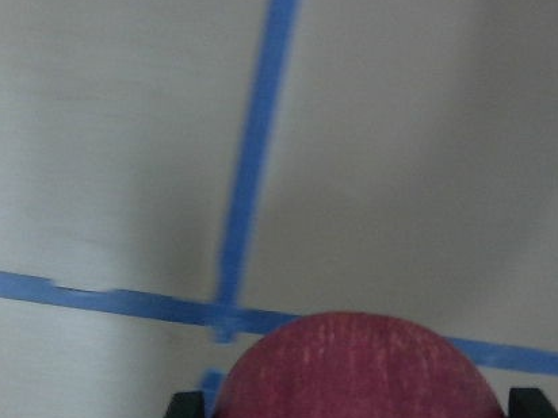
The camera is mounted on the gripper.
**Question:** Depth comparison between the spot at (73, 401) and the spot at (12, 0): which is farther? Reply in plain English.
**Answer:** The spot at (73, 401) sits farther back.

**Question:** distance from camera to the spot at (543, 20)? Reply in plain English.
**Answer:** 20.8 cm or so.

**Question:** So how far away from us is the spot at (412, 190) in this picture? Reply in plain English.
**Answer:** 22.3 cm from the camera.

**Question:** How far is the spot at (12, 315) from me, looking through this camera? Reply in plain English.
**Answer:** I'd estimate 23.8 cm.

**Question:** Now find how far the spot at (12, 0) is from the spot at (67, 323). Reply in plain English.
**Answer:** approx 11.6 cm

